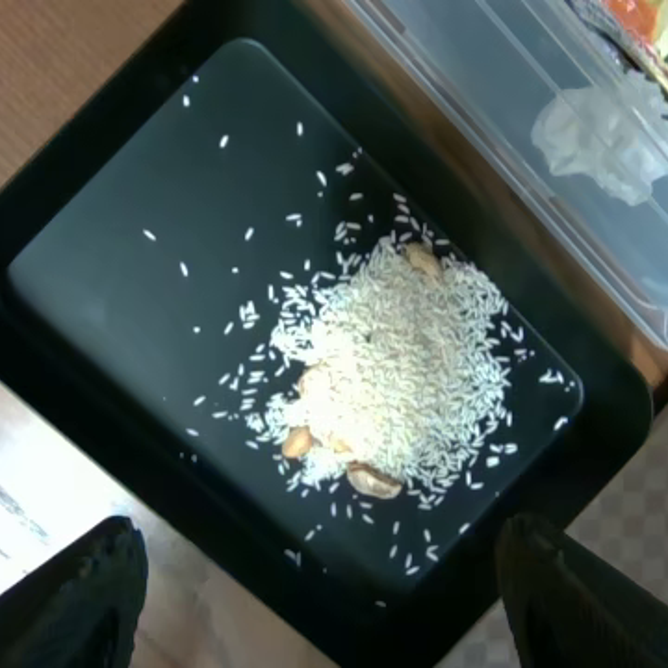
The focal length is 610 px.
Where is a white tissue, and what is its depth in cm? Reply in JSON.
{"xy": [602, 149], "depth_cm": 24.0}
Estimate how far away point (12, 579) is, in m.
0.283
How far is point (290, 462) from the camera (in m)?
0.292
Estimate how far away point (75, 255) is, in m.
0.270
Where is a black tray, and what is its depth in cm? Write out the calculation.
Pixel: (65, 299)
Edge pixels: (145, 502), (453, 179)
Span in pixels = √((453 − 145)² + (502 − 179)²) = 446 px
Actual span ≈ 20.1 cm
Distance from the camera = focal length × actual span / span in pixels = 610 × 20.1 / 446 = 27.5 cm
